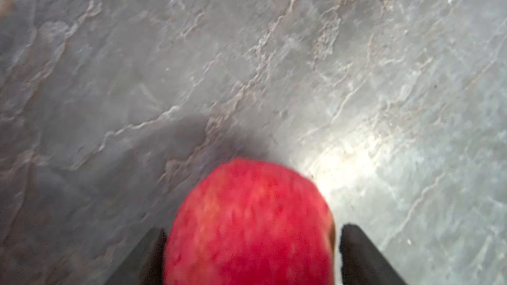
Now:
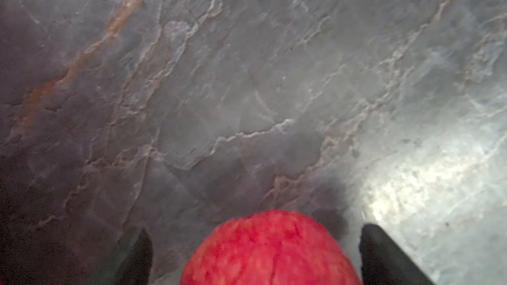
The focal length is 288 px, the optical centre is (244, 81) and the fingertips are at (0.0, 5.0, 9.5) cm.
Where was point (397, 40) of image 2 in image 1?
[261, 29]
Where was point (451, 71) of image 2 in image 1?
[304, 52]
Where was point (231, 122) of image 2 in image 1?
[119, 116]
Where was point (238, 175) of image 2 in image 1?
[130, 166]
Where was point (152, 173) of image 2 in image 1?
[36, 179]
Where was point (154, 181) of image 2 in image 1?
[38, 188]
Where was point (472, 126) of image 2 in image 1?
[323, 94]
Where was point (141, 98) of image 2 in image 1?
[17, 103]
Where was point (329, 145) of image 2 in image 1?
[213, 124]
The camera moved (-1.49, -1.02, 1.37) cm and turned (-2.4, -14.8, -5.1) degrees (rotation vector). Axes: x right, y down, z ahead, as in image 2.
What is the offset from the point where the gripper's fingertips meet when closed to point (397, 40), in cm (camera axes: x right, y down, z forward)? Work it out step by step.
In image 1: (261, 29)
Lens distortion: small
With the camera's turn undone = (261, 29) rotated by (2.4, 14.8, 5.1) degrees = (345, 19)
Parallax in x = 345 - 397 = -52 px
Pixels from centre = 345 - 244 = 101 px
Depth = (focal length × move right - pixels from centre × move ahead) / parallax = (288 × (-1.49) - 101 × 1.37) / (-52) = (-429.12 - 138.37) / (-52) = -567.49 / (-52) = 10.9 cm
Right of the camera = (x - centre x) × depth / focal length = (397 - 244) × 10.9 / 288 = 5.8 cm
Down from the camera = (y - centre y) × depth / focal length = (40 - 81) × 10.9 / 288 = -1.6 cm
From the fingertips = (right, down, depth) - fingertips = (5.8, -1.6, 10.9) - (0.0, 5.0, 9.5) = (5.8, -6.6, 1.4) cm
Between the fingers? no
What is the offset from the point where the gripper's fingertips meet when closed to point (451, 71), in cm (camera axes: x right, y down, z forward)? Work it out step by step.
In image 1: (304, 52)
Lens distortion: small
With the camera's turn undone = (304, 52) rotated by (2.4, 14.8, 5.1) degrees = (392, 46)
Parallax in x = 392 - 451 = -59 px
Pixels from centre = 392 - 244 = 148 px
Depth = (focal length × move right - pixels from centre × move ahead) / parallax = (288 × (-1.49) - 148 × 1.37) / (-59) = (-429.12 - 202.76) / (-59) = -631.88 / (-59) = 10.7 cm
Right of the camera = (x - centre x) × depth / focal length = (451 - 244) × 10.7 / 288 = 7.7 cm
Down from the camera = (y - centre y) × depth / focal length = (71 - 81) × 10.7 / 288 = -0.4 cm
From the fingertips = (right, down, depth) - fingertips = (7.7, -0.4, 10.7) - (0.0, 5.0, 9.5) = (7.7, -5.4, 1.2) cm
Between the fingers? no
